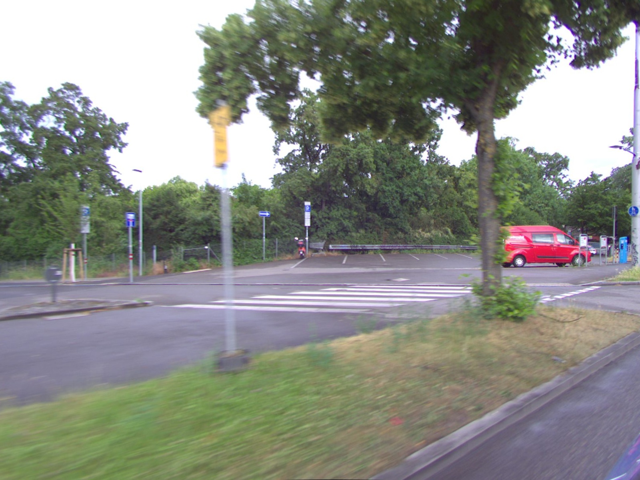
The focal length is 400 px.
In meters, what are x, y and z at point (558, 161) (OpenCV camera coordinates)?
(40.02, -12.67, 64.91)

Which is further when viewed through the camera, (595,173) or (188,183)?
(188,183)

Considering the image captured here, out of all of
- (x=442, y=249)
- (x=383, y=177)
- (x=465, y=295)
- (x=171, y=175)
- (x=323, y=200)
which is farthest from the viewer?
(x=171, y=175)

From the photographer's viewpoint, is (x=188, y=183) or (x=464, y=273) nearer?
(x=464, y=273)

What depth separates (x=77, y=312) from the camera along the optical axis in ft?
30.0

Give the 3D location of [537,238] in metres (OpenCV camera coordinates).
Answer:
(12.13, -0.08, 21.72)

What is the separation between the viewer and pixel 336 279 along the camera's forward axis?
15.6 m

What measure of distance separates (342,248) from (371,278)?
1380cm

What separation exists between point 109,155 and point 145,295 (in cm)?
2930

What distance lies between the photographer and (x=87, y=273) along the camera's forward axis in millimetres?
26075

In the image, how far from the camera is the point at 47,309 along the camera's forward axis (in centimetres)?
905

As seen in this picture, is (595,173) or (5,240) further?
(595,173)

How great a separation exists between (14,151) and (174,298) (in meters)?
38.2

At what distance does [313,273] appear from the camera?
1738 centimetres

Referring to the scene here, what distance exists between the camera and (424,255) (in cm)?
2968

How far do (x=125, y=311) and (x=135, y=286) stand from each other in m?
7.94

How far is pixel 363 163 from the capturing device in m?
26.1

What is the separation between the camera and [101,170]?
1304 inches

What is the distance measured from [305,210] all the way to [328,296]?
1578cm

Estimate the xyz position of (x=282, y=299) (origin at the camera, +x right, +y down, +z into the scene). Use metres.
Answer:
(-1.03, 1.59, 11.14)

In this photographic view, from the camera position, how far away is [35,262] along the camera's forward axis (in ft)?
111

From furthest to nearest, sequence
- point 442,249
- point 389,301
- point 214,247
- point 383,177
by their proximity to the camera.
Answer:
point 442,249 > point 383,177 > point 214,247 > point 389,301

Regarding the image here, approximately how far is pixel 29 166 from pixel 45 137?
1024 cm
